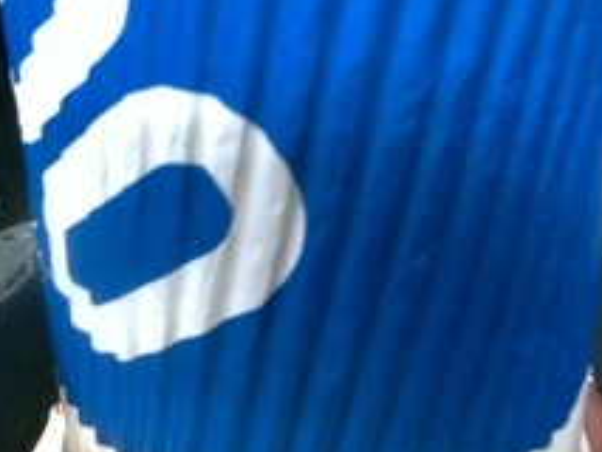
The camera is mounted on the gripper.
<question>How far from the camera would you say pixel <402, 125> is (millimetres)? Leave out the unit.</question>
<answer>48</answer>
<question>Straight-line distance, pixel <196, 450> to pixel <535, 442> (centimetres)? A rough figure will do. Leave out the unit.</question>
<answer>4</answer>
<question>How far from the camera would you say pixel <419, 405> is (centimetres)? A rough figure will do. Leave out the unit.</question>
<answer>6</answer>
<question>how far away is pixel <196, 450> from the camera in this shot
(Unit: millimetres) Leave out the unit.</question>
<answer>61</answer>
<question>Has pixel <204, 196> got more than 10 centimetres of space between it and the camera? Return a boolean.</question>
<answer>False</answer>
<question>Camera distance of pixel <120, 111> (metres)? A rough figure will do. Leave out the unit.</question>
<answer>0.05</answer>
